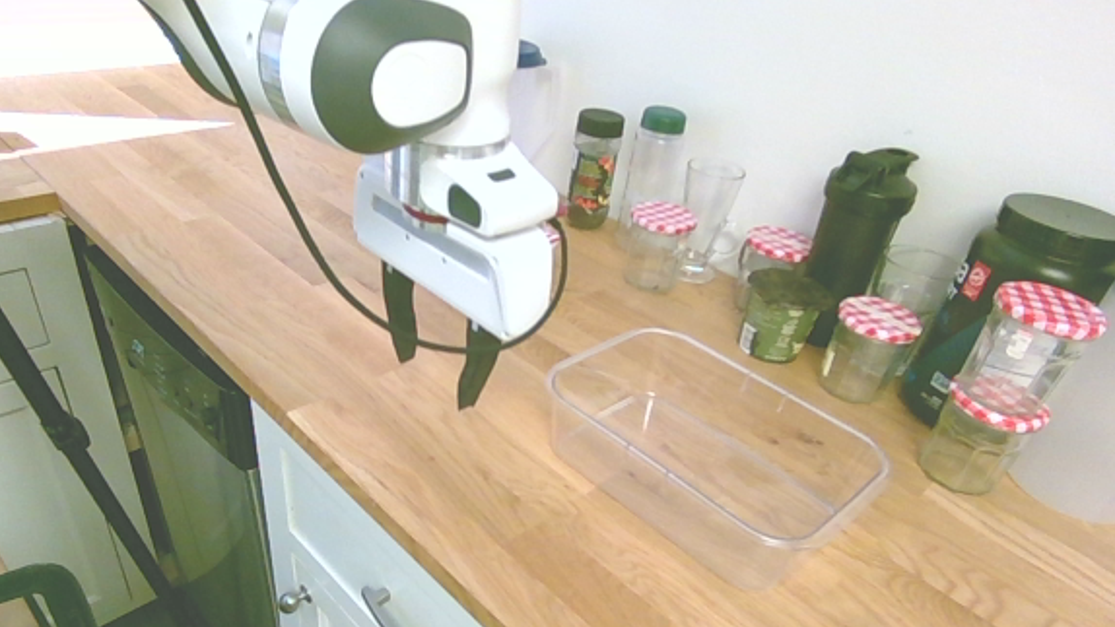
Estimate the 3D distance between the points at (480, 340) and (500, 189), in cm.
12.5
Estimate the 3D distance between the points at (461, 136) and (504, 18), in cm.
7.5
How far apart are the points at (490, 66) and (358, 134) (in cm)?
11.1
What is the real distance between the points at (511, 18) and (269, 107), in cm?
16.1
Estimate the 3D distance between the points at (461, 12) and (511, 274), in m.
0.16
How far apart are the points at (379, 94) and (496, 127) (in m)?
0.12
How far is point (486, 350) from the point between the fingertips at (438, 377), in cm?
8.2
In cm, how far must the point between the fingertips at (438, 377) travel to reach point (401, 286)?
8.6
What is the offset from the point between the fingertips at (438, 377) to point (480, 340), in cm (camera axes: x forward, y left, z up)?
-8.2, -4.1, 2.4
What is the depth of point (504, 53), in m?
0.48
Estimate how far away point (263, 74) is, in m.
0.42
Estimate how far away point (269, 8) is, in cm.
41.1
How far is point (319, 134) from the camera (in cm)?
44.0
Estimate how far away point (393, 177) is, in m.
0.53
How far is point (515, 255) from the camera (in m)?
0.51
